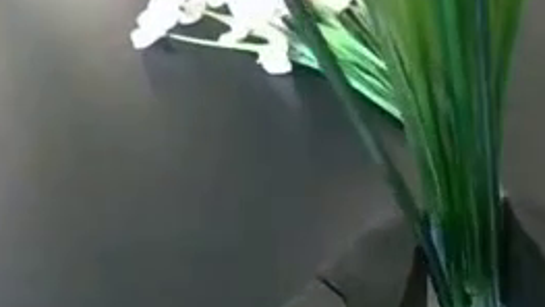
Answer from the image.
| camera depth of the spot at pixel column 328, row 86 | 37.5 centimetres |
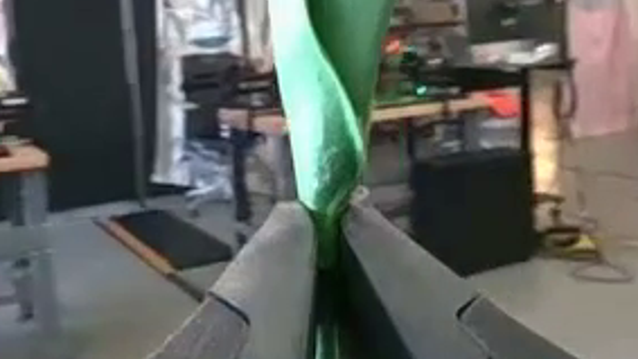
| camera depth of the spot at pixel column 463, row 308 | 7.5 centimetres |
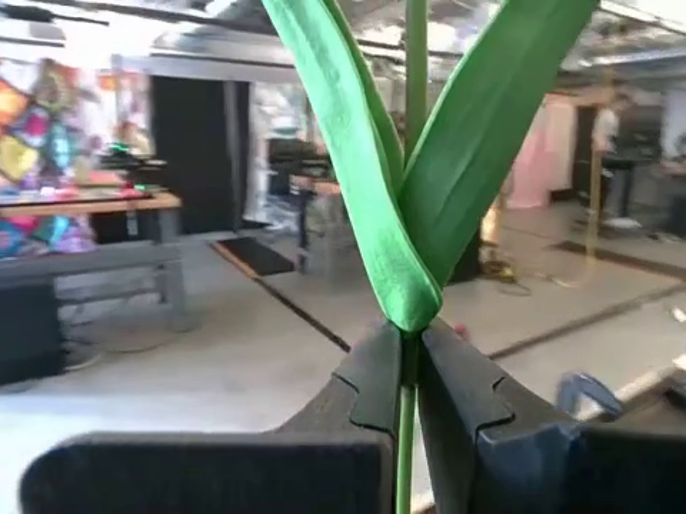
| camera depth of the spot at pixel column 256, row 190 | 487.1 centimetres |
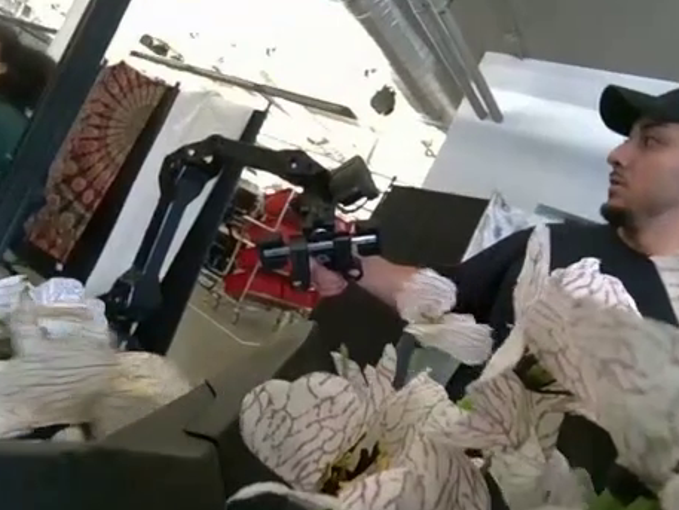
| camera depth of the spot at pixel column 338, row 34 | 432.2 centimetres |
